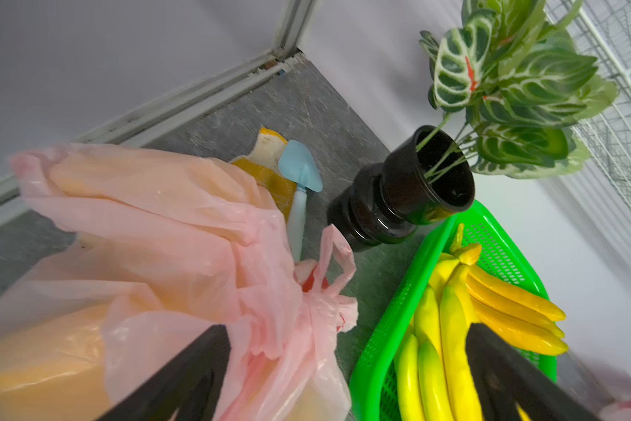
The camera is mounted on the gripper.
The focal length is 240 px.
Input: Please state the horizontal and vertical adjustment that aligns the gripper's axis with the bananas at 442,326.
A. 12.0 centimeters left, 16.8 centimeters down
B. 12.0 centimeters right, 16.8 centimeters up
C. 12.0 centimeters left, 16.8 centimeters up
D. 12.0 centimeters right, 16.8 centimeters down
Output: D.
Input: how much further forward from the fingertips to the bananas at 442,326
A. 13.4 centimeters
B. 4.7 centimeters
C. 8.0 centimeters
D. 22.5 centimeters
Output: A.
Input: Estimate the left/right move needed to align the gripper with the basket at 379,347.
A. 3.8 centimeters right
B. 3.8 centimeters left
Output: A.
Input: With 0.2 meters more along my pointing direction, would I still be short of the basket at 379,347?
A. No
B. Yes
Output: A.
